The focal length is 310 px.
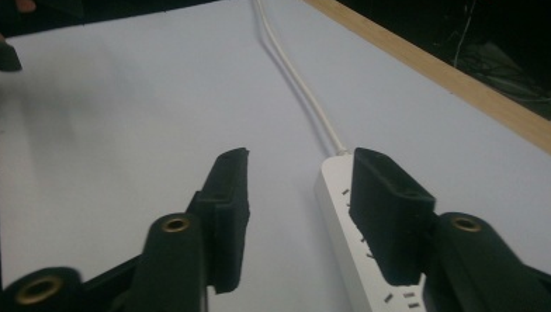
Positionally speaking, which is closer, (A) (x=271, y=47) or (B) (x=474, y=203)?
(B) (x=474, y=203)

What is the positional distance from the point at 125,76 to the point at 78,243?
0.227 m

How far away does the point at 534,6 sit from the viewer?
5.062ft

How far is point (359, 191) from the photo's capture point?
9.4 centimetres

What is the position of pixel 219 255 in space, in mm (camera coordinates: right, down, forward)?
(-13, 23, 71)

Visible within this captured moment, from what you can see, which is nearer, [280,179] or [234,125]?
[280,179]

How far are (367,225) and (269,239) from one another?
172mm

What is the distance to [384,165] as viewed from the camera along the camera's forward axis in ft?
0.291

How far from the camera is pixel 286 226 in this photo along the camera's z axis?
0.260 m

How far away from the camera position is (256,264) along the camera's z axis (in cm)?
23.7

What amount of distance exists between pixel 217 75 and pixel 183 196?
0.189 metres

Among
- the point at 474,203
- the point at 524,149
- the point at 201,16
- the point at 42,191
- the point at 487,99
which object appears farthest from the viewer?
the point at 201,16

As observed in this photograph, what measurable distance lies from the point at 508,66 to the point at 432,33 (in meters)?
0.474

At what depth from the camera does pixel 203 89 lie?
0.375 m

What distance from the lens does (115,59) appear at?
0.403 m

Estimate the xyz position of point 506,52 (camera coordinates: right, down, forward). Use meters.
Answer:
(1.280, -0.574, 1.714)

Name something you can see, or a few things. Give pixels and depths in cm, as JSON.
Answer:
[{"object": "strip", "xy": [363, 264], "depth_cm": 21.2}]

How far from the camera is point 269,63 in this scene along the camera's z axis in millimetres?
424
